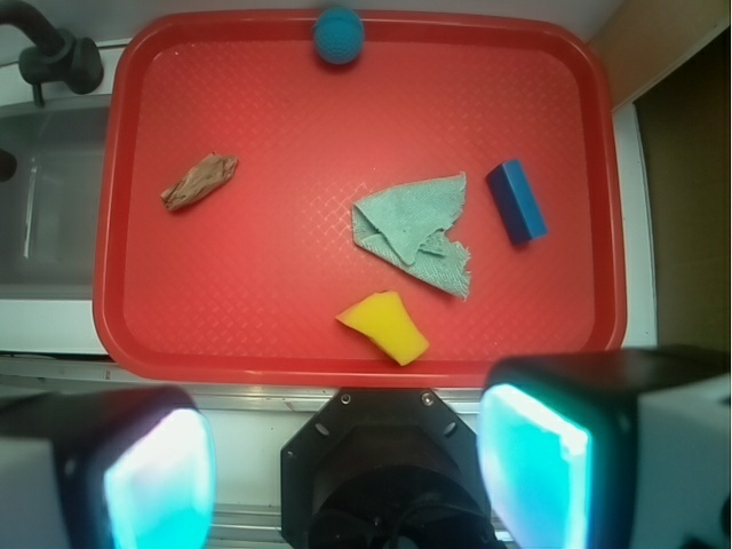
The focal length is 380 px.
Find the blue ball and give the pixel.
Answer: 340,33
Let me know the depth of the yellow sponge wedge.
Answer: ~10.1in
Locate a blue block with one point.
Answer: 516,201
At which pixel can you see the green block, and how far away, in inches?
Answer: can't see any green block
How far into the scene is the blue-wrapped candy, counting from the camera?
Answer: no blue-wrapped candy in view
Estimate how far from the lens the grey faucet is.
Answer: ~10.6in
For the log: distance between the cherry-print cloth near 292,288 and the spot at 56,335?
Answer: not in the image
